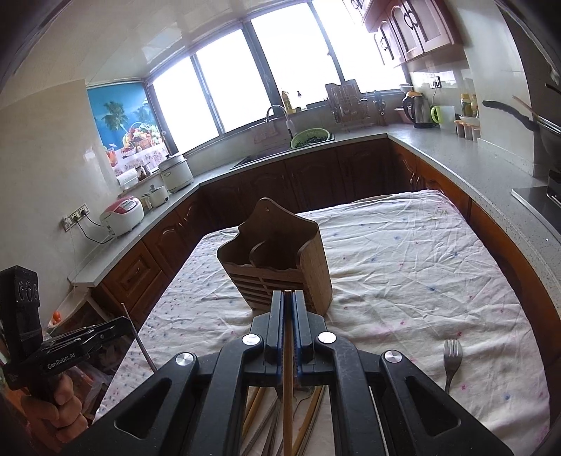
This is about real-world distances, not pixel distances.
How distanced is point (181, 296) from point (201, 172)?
2.001m

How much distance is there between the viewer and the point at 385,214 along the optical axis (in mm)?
497

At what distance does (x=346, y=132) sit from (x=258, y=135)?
2.702 ft

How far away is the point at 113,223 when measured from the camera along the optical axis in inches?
41.74

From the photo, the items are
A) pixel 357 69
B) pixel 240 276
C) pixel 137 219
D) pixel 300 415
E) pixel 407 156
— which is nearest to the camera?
pixel 300 415

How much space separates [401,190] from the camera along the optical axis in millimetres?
1130

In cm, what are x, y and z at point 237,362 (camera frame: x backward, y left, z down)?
(-6.4, 1.6, 4.1)

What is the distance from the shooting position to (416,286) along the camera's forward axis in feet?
0.985

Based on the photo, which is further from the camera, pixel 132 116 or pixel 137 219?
pixel 132 116

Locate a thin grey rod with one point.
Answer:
[137, 337]

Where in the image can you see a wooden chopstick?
(288,350)

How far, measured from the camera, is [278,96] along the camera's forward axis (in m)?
1.731

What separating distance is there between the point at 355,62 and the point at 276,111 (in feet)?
2.985

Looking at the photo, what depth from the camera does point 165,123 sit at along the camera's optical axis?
6.529 ft

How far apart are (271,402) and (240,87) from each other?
2348 mm

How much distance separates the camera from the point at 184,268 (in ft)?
1.968

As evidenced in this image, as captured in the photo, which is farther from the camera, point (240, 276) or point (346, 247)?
point (346, 247)

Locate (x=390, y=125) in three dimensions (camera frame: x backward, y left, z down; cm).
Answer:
(-132.8, -79.8, -87.5)

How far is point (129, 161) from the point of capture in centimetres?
158.4
